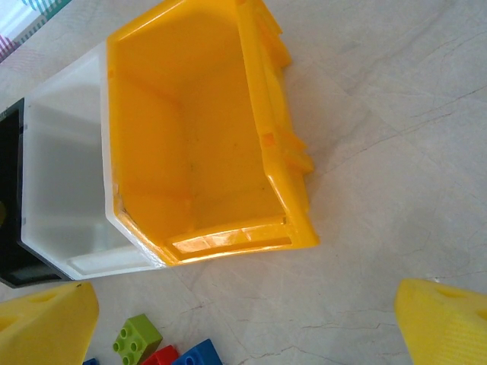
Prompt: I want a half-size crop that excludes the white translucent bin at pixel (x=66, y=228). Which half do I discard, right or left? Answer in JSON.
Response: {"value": "left"}

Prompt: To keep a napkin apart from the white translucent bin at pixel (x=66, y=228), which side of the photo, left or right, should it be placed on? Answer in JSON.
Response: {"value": "right"}

